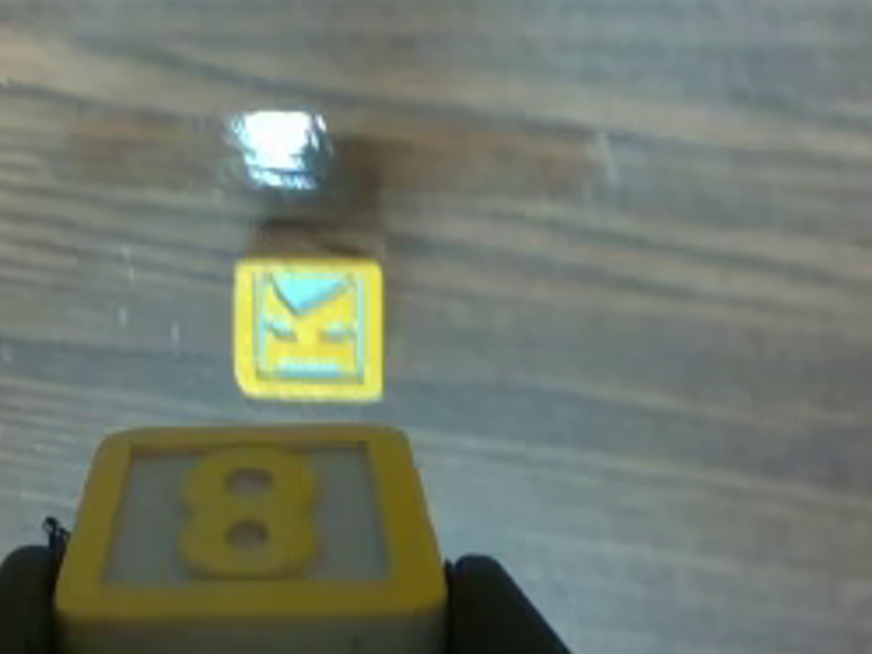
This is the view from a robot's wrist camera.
Q: What would you say the width of the yellow cube seen at (306, 302) is?
a) 3 cm
b) 6 cm
A: a) 3 cm
Q: The yellow cube seen at (306, 302) is how far from the camera?
a) 23 cm
b) 14 cm
c) 61 cm
d) 38 cm
A: a) 23 cm
